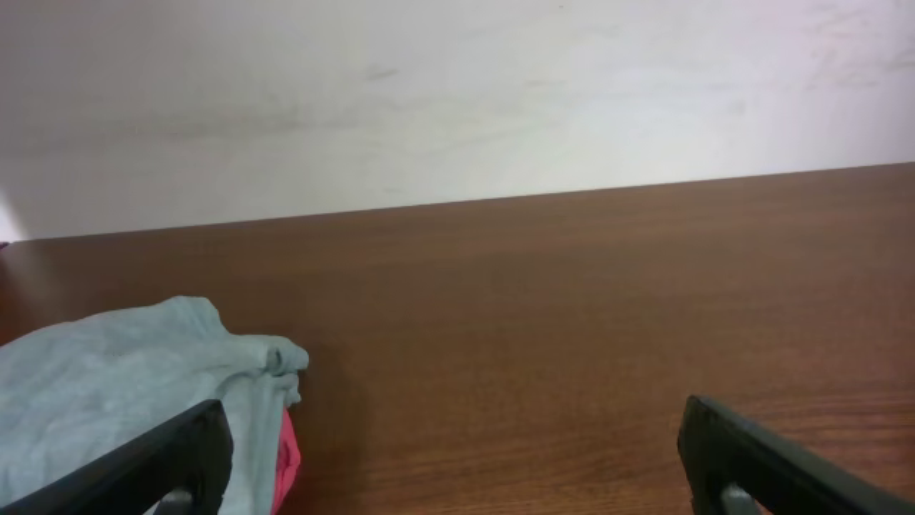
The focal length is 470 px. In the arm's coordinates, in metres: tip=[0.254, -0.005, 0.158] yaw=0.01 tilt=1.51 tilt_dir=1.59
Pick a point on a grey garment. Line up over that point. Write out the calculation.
Grey garment: at (103, 374)
Where the gripper would land: below the image
Error right in the image ≈ -0.185 m
Error up in the image ≈ 0.107 m
Image right, in the arm's axes = (cos(yaw), sin(yaw)) = (cos(0.01), sin(0.01)) = (1.000, 0.010)
Image up, in the arm's axes = (-sin(yaw), cos(yaw)) = (-0.010, 1.000)
Move = error right × image right + error up × image up = -0.185 × (1.000, 0.010) + 0.107 × (-0.010, 1.000) = (-0.186, 0.105) m
Goal = tip + move = (0.254, -0.005) + (-0.186, 0.105) = (0.068, 0.100) m
Distance to move = √((-0.186)² + 0.105²) = 0.214 m
Lined up to begin with (within 0.02 m)? 0.214 ≥ 0.02, so no
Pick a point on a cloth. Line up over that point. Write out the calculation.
Cloth: at (288, 455)
Where the gripper would land: below the image
Error right in the image ≈ -0.102 m
Error up in the image ≈ 0.100 m
Image right, in the arm's axes = (cos(yaw), sin(yaw)) = (cos(0.01), sin(0.01)) = (1.000, 0.010)
Image up, in the arm's axes = (-sin(yaw), cos(yaw)) = (-0.010, 1.000)
Move = error right × image right + error up × image up = -0.102 × (1.000, 0.010) + 0.100 × (-0.010, 1.000) = (-0.103, 0.099) m
Goal = tip + move = (0.254, -0.005) + (-0.103, 0.099) = (0.151, 0.094) m
Distance to move = √((-0.103)² + 0.099²) = 0.143 m
Lined up to begin with (within 0.02 m)? 0.143 ≥ 0.02, so no
